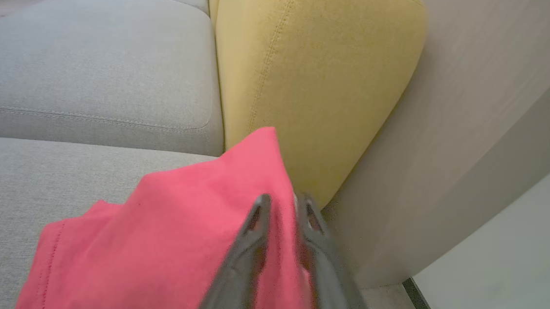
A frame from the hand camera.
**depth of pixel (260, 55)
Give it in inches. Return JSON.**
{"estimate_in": 16.4}

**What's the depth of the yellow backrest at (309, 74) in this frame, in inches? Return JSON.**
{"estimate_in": 15.5}

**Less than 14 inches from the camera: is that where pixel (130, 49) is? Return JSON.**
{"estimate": false}

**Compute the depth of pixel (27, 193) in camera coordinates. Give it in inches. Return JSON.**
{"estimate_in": 9.4}

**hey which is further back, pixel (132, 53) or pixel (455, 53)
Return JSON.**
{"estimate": "pixel (132, 53)"}

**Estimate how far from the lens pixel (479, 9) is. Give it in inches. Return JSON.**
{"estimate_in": 15.1}

